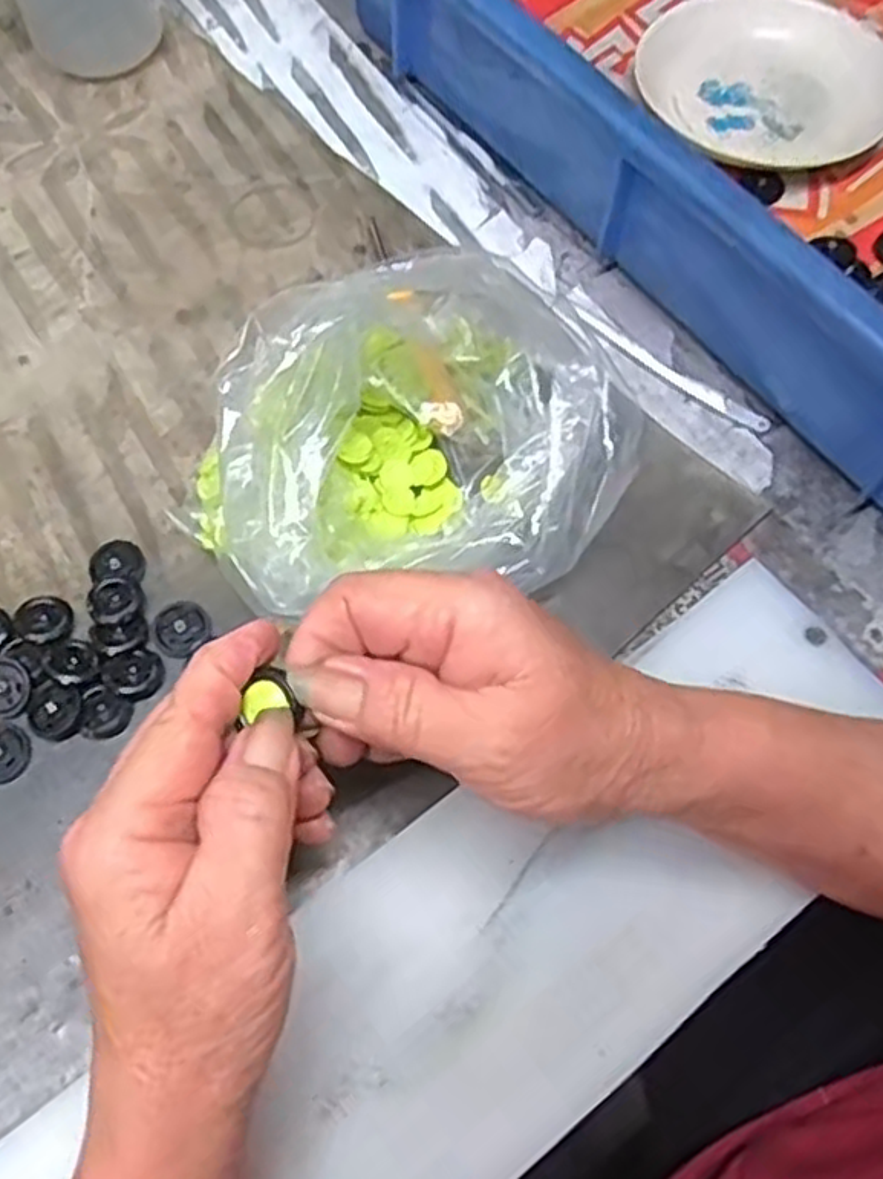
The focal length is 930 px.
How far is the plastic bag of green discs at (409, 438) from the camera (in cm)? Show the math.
Edges: (200, 461), (637, 458)
Real span ≈ 15.1 cm
Apparent span = √((637 − 200)² + (461 − 458)²) = 437 px
Distance = focal length × real span ÷ apparent span = 930 × 15.1 ÷ 437 = 32.1 cm
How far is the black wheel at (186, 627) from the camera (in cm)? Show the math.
Edges: (152, 629), (213, 629)
Real span ≈ 2.2 cm
Apparent span = 213 − 152 = 61 px
Distance = focal length × real span ÷ apparent span = 930 × 2.2 ÷ 61 = 33.5 cm
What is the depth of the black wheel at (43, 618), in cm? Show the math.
Edges: (13, 620), (75, 620)
Real span ≈ 2.2 cm
Apparent span = 75 − 13 = 62 px
Distance = focal length × real span ÷ apparent span = 930 × 2.2 ÷ 62 = 33.0 cm
